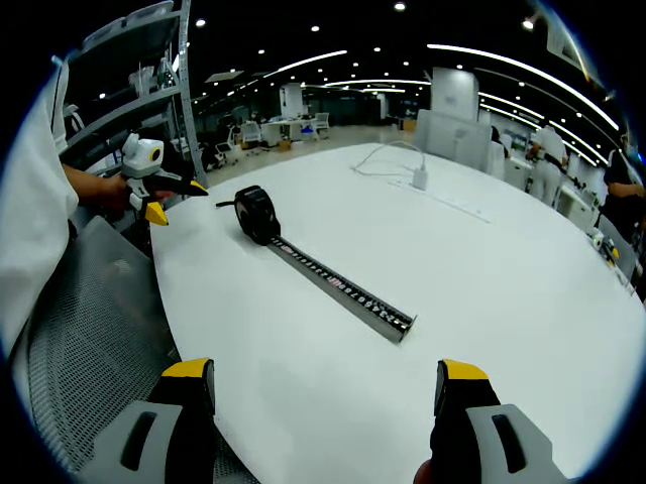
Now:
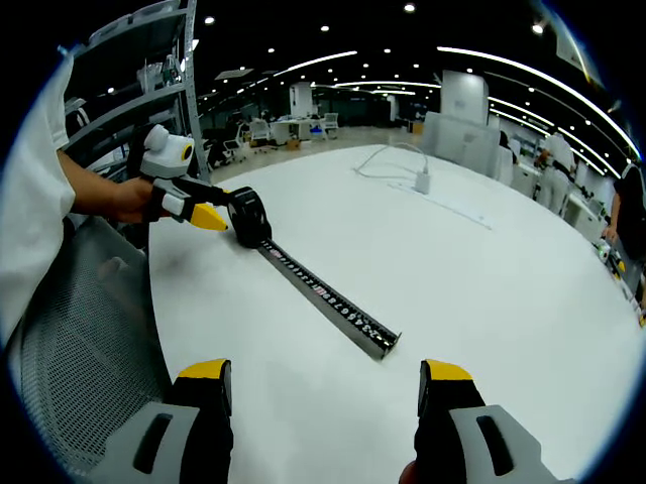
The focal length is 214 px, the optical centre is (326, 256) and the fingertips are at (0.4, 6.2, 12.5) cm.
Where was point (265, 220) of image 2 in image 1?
[274, 217]
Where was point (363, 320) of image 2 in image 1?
[380, 306]
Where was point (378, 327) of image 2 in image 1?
[394, 312]
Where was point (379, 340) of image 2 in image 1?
[396, 324]
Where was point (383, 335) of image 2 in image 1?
[400, 319]
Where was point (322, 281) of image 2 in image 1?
[336, 273]
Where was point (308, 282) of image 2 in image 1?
[322, 275]
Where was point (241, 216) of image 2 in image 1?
[251, 213]
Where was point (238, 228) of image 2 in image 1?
[247, 226]
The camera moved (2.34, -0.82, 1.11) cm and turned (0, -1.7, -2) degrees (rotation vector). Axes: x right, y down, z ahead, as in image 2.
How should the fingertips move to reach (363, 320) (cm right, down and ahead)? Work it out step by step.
Same point in image 1: (380, 306)
Lens distortion: small
Corrected for the turn = (380, 306) rotated by (0, 1.7, 2) degrees = (385, 308)
Disparity in x = 385 − 363 = 22 px
Pixels from centre = 385 − 326 = 59 px
Depth = (focal length × move right − pixels from centre × move ahead) ÷ disparity = (214 × 2.34 − 59 × 1.11) ÷ 22 = (500.76 − 65.49) ÷ 22 = 435.27 ÷ 22 = 19.8 cm
Right of the camera ≈ 3.6 cm
Down from the camera ≈ 6.2 cm
From the fingertips = (right, down, depth) − fingertips = (3.6, 6.2, 19.8) − (0.4, 6.2, 12.5) = (3.2, 0.0, 7.3) cm
Between the fingers? no
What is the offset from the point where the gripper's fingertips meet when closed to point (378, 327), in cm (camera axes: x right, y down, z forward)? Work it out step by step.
Same point in image 1: (394, 312)
Lens distortion: too large to triangulate
Estimated depth ≈ 19.5 cm
Right of the camera ≈ 5.0 cm
Down from the camera ≈ 6.9 cm
From the fingertips = (right, down, depth) − fingertips = (5.0, 6.9, 19.5) − (0.4, 6.2, 12.5) = (4.6, 0.7, 7.0) cm
Between the fingers? no
